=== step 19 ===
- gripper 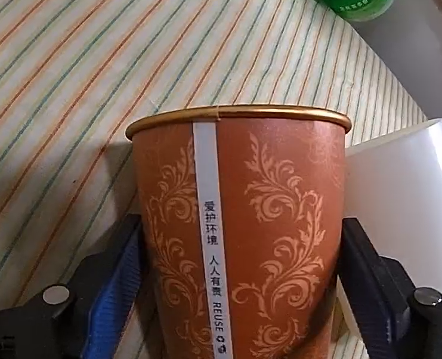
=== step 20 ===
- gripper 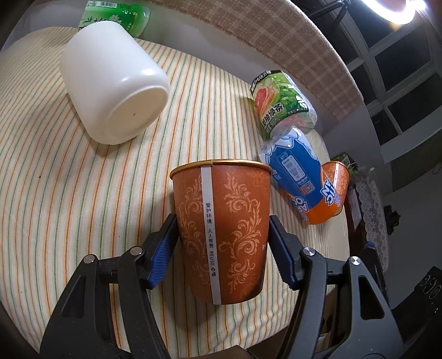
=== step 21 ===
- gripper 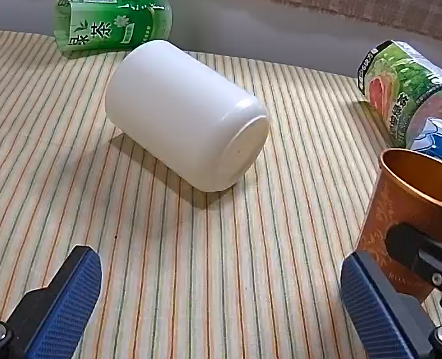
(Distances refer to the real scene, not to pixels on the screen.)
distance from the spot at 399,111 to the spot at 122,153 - 242 millimetres
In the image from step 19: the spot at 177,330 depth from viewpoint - 99 millimetres
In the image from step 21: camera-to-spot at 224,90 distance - 238 millimetres
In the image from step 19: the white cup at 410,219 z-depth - 129 millimetres
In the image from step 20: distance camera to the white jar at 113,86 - 70 millimetres
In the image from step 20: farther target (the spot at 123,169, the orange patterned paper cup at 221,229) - the spot at 123,169
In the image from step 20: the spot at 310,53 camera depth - 258 millimetres
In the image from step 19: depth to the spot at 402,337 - 70 millimetres
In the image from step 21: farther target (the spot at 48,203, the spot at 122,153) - the spot at 122,153
